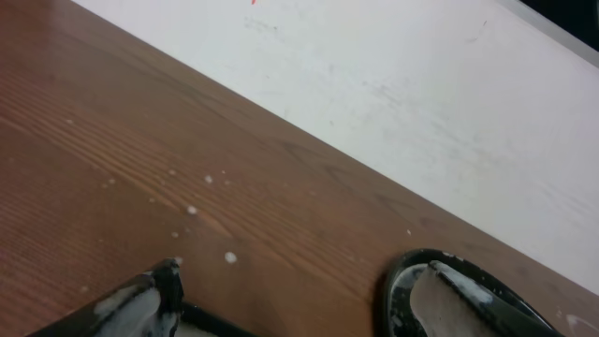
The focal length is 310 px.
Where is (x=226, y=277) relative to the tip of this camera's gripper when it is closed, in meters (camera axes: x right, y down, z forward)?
(-0.067, 0.064, 0.178)

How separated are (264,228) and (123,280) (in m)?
0.150

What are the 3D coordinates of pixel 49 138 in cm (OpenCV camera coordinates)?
(-25.0, -3.1, 29.7)

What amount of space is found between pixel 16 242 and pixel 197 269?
128mm

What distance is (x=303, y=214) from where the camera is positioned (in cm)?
40.0

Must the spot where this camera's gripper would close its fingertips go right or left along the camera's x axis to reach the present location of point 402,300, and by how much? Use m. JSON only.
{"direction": "right", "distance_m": 0.119}

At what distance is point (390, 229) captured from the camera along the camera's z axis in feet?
1.573

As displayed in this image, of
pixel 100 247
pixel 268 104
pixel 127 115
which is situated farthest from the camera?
pixel 268 104

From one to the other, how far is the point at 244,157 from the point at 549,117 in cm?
54.7

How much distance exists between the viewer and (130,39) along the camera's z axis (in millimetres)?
552

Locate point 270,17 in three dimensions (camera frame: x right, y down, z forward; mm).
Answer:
(-54, -260, 518)

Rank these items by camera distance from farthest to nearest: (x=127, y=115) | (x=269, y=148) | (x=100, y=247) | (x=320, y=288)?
1. (x=269, y=148)
2. (x=127, y=115)
3. (x=320, y=288)
4. (x=100, y=247)

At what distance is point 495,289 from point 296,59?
19.57 inches

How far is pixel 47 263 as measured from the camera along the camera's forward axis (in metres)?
0.214

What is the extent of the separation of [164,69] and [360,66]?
344 mm

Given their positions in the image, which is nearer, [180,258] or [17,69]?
[180,258]

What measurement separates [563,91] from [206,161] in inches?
23.76

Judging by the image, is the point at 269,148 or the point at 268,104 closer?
the point at 269,148

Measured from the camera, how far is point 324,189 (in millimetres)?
475

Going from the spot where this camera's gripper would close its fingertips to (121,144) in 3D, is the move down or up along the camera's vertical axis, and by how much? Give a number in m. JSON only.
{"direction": "up", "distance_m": 0.061}

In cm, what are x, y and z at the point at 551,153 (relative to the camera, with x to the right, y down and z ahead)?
(48.0, -2.9, 57.7)

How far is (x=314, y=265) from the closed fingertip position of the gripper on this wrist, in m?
0.255

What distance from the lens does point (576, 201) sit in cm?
62.4

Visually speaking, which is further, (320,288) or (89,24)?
(89,24)

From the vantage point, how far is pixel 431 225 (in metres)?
0.564

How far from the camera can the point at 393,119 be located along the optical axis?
1.896ft

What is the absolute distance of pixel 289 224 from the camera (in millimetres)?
372
